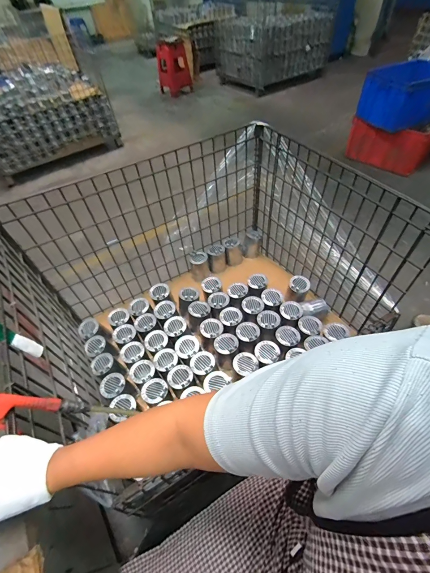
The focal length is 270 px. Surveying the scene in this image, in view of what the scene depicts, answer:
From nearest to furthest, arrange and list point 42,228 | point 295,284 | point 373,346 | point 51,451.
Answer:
1. point 373,346
2. point 51,451
3. point 42,228
4. point 295,284

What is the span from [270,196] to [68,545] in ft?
4.50

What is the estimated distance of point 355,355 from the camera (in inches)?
6.75

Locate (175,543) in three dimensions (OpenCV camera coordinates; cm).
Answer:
(-6.9, 44.5, 43.0)

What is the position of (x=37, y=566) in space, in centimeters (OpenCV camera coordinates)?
(-21.8, 34.5, 30.6)

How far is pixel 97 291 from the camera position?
3.945 ft

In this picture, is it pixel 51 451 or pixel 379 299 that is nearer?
pixel 51 451

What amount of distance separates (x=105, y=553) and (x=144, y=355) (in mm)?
610

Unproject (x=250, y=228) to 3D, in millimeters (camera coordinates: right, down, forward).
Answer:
(183, -285, 1425)

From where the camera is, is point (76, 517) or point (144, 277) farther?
point (144, 277)

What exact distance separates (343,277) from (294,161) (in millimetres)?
469

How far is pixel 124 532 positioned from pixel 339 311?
1214 mm

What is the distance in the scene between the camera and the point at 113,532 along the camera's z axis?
0.92 meters

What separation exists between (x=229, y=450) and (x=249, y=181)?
1.19 meters

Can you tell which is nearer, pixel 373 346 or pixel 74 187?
pixel 373 346

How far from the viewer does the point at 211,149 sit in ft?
3.50

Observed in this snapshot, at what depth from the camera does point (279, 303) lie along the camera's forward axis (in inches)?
42.62

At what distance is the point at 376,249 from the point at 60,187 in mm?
1014

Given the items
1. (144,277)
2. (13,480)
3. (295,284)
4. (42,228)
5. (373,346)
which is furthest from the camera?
(144,277)

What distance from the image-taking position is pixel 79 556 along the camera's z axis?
2.203ft

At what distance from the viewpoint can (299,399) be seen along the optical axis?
183 millimetres

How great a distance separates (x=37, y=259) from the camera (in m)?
0.99

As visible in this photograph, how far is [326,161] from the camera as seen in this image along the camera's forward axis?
0.91m
